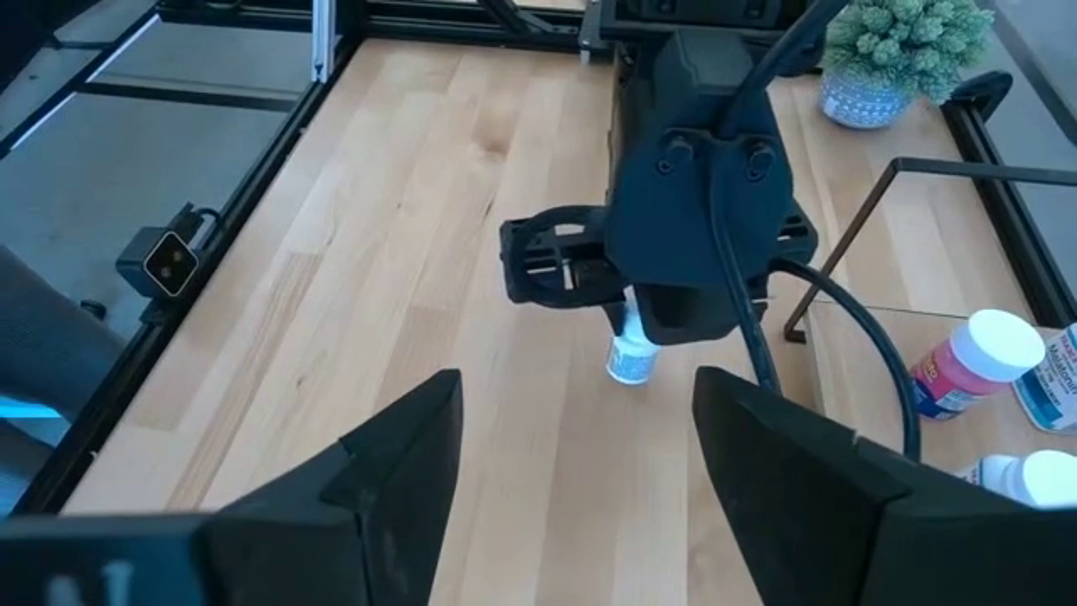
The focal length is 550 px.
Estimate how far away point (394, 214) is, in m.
0.533
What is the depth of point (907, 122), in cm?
61.1
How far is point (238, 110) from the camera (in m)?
1.967
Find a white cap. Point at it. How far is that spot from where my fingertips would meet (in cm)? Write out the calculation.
Where the fingertips would meet: at (588, 394), depth ≈ 10.9 cm
White cap: at (997, 342), depth ≈ 29.8 cm
Forward = object depth − fingertip depth = 29.8 − 10.9 = 18.9 cm
Right of the fingertips ≈ 24.3 cm
Down from the fingertips ≈ 0.4 cm
Distance = √(forward² + right² + down²) = √(18.9² + 24.3² + 0.4²) = 30.8 cm
